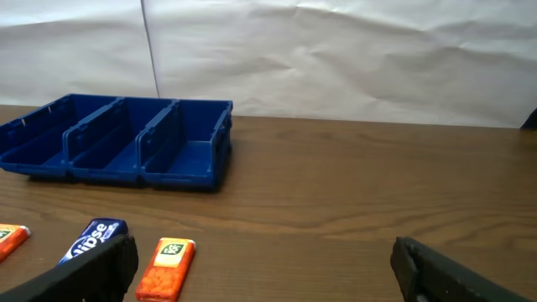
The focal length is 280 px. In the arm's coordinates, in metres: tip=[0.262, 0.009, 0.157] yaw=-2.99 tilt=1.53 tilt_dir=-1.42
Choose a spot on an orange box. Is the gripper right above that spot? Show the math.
Orange box: pixel (166, 257)
Spot straight below the gripper: below the image
Gap right in the image ~ -0.099 m
Gap up in the image ~ 0.106 m
Image right, in the arm's axes = (cos(yaw), sin(yaw)) = (cos(-2.99), sin(-2.99)) = (-0.989, -0.151)
Image up, in the arm's axes = (-sin(yaw), cos(yaw)) = (0.151, -0.989)
Move = gap right * image right + gap up * image up = -0.099 * (-0.989, -0.151) + 0.106 * (0.151, -0.989) = (0.114, -0.090) m
Target = tip + move = (0.262, 0.009) + (0.114, -0.090) = (0.376, -0.081) m
Distance to move = sqrt(0.114**2 + (-0.090)**2) = 0.145 m
Lined up (within 0.02 m)? 0.145 >= 0.02, so no
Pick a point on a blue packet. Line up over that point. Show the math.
Blue packet: pixel (91, 237)
Spot straight below the gripper: below the image
Gap right in the image ~ -0.178 m
Gap up in the image ~ 0.119 m
Image right, in the arm's axes = (cos(yaw), sin(yaw)) = (cos(-2.99), sin(-2.99)) = (-0.989, -0.151)
Image up, in the arm's axes = (-sin(yaw), cos(yaw)) = (0.151, -0.989)
Move = gap right * image right + gap up * image up = -0.178 * (-0.989, -0.151) + 0.119 * (0.151, -0.989) = (0.194, -0.091) m
Target = tip + move = (0.262, 0.009) + (0.194, -0.091) = (0.456, -0.082) m
Distance to move = sqrt(0.194**2 + (-0.091)**2) = 0.214 m
Lined up before moving (within 0.02 m)? 0.214 >= 0.02, so no
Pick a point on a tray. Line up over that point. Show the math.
Tray: pixel (197, 162)
Spot straight below the gripper: below the image
Gap right in the image ~ -0.117 m
Gap up in the image ~ 0.306 m
Image right, in the arm's axes = (cos(yaw), sin(yaw)) = (cos(-2.99), sin(-2.99)) = (-0.989, -0.151)
Image up, in the arm's axes = (-sin(yaw), cos(yaw)) = (0.151, -0.989)
Move = gap right * image right + gap up * image up = -0.117 * (-0.989, -0.151) + 0.306 * (0.151, -0.989) = (0.162, -0.285) m
Target = tip + move = (0.262, 0.009) + (0.162, -0.285) = (0.424, -0.276) m
Distance to move = sqrt(0.162**2 + (-0.285)**2) = 0.328 m
Lined up before moving (within 0.02 m)? 0.328 >= 0.02, so no
